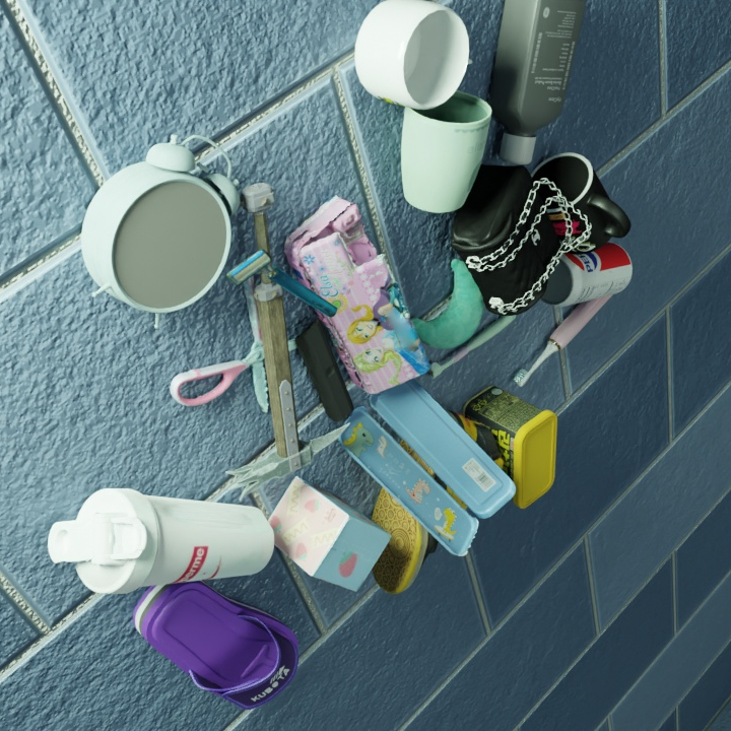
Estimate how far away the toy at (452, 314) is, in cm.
109.1
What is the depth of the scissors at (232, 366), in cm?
91.0
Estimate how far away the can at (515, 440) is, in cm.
121.9
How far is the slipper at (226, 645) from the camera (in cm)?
103.0
